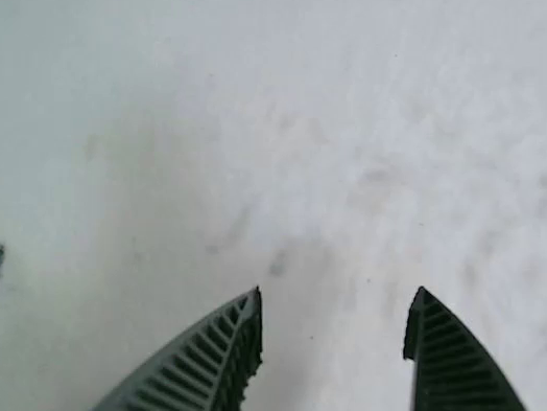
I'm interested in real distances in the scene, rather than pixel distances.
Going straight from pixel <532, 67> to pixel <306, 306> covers 112 millimeters.
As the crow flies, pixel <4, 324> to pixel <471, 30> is 197 millimeters.
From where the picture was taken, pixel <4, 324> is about 171 millimeters away.
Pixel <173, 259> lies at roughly 166 millimeters from the camera.
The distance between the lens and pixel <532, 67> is 162 millimeters.
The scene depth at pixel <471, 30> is 169 millimeters.
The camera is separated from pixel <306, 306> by 154 millimeters.
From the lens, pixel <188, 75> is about 185 millimeters away.
